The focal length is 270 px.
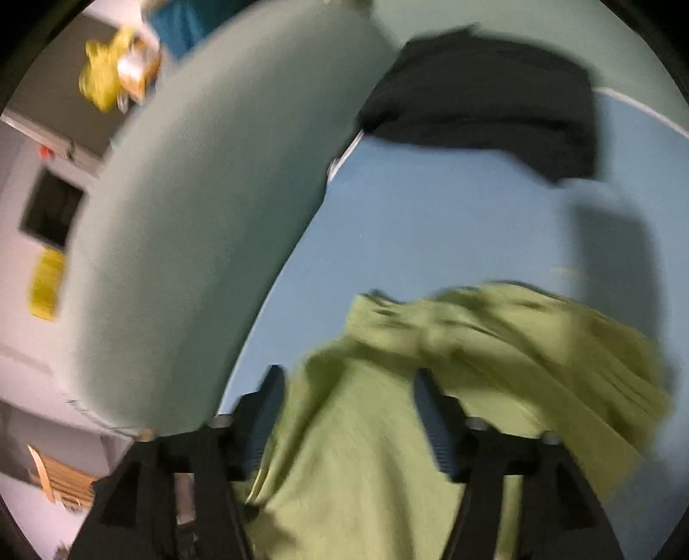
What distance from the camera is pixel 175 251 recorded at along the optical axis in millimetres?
229

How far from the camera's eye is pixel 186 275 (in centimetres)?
24.4

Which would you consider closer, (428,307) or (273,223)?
(428,307)

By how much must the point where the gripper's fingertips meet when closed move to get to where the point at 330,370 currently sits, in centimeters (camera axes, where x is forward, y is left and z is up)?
(7.8, 1.2, -2.4)

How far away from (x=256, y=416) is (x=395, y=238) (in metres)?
0.17

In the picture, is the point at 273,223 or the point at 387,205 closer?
the point at 387,205

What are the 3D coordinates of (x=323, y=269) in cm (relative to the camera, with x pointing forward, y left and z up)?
(24.5, 1.9, 2.3)

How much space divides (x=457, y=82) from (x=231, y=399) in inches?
15.29

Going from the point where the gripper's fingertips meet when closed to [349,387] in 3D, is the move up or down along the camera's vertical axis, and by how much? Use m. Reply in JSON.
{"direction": "down", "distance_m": 0.035}

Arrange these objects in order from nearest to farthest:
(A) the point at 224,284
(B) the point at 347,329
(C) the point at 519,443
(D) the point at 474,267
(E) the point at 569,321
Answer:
(C) the point at 519,443, (E) the point at 569,321, (D) the point at 474,267, (B) the point at 347,329, (A) the point at 224,284

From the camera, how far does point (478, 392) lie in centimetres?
14.1

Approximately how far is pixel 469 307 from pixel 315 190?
8.94 inches

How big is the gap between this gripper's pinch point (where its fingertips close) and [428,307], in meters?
0.08

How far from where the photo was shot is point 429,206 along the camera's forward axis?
0.660 feet

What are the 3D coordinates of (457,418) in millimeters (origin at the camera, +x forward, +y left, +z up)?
(76, -38, -42)

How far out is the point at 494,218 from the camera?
16.7 cm

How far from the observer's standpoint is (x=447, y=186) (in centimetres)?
19.6

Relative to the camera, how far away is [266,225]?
28.2 centimetres

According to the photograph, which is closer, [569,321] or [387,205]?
[569,321]

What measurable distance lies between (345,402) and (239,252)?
19.3cm

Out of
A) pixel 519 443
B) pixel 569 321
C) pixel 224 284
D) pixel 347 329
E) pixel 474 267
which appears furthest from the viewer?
pixel 224 284

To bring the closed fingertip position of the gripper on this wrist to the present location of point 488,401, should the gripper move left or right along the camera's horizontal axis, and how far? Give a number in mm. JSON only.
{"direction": "right", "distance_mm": 88}

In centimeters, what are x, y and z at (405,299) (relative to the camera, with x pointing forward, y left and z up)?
(19.1, -4.5, -0.3)

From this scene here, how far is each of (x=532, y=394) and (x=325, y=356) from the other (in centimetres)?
15.7

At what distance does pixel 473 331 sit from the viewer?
0.15 metres

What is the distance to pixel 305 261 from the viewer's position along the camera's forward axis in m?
0.26

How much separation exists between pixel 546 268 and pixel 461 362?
86 mm
